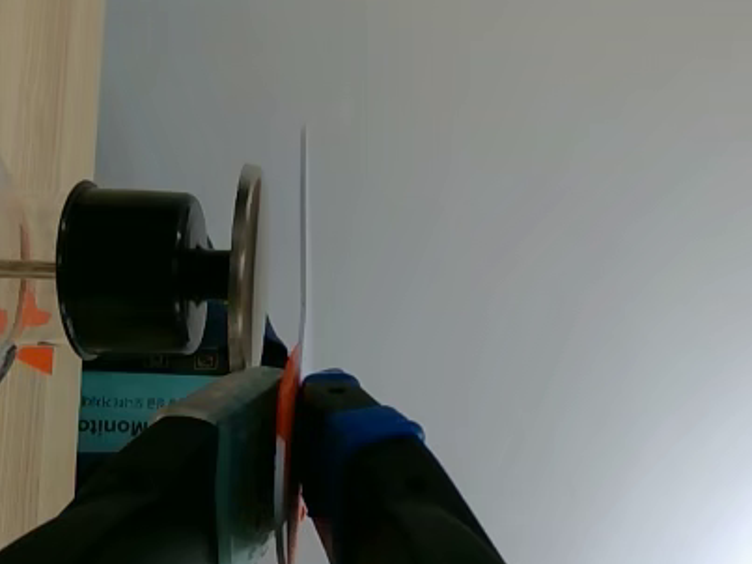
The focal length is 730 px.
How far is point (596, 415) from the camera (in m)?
1.220
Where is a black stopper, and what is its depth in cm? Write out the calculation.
Position in the image: (137, 269)
Edge pixels: (56, 269), (228, 269)
Apparent span = 228 - 56 = 172 px
Actual span ≈ 3.5 cm
Depth = focal length * actual span / apparent span = 730 * 3.5 / 172 = 14.9 cm
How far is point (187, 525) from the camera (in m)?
0.091
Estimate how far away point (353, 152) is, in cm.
98.1
